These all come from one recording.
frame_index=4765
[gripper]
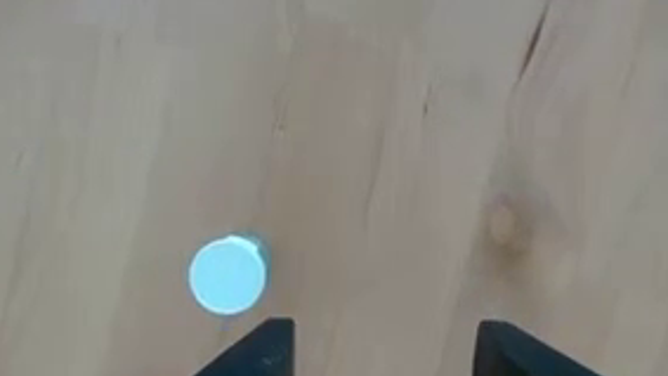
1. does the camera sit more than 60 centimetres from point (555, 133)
No
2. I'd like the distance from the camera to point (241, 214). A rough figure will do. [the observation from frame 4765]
33 centimetres
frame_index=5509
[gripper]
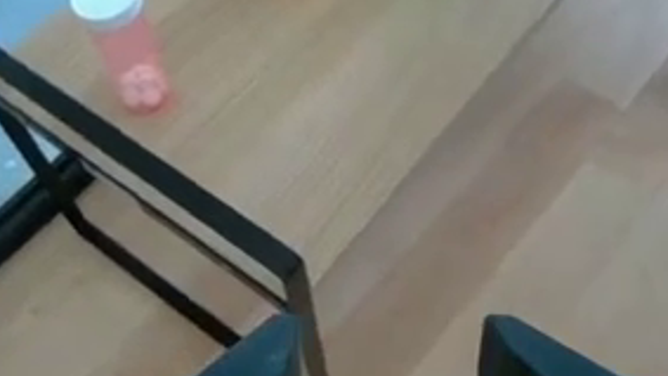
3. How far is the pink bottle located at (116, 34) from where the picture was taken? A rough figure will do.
30 centimetres
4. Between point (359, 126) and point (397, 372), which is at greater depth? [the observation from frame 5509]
Point (397, 372)
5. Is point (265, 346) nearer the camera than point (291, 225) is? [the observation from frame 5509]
Yes
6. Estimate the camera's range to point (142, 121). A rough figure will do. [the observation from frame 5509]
34 centimetres
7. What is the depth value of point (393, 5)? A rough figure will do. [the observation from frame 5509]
37 centimetres
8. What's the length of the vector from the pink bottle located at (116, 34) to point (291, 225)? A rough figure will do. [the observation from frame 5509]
10 centimetres
